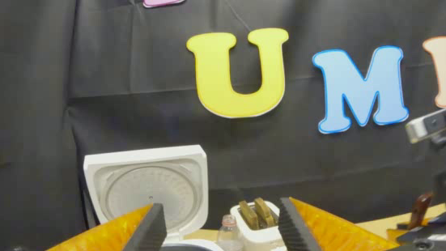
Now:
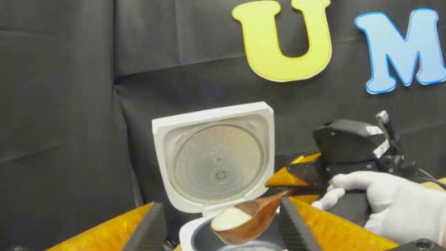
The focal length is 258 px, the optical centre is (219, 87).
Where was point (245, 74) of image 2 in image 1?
[195, 108]
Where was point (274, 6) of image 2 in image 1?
[230, 40]
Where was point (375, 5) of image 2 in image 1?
[336, 41]
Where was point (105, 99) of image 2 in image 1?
[56, 121]
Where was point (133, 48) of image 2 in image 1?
[88, 72]
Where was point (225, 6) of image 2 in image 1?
[181, 36]
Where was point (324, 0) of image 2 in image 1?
[283, 35]
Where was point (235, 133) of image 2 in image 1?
[167, 174]
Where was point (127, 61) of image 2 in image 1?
[81, 83]
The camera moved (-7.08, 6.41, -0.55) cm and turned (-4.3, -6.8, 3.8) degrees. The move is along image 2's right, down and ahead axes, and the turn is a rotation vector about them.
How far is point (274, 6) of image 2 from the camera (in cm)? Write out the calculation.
Match in image 1: (230, 40)
Lens distortion: too large to triangulate
Depth ≈ 90.0 cm
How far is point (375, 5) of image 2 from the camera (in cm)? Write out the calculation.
Match in image 1: (336, 41)
Lens distortion: too large to triangulate
Depth ≈ 80.7 cm
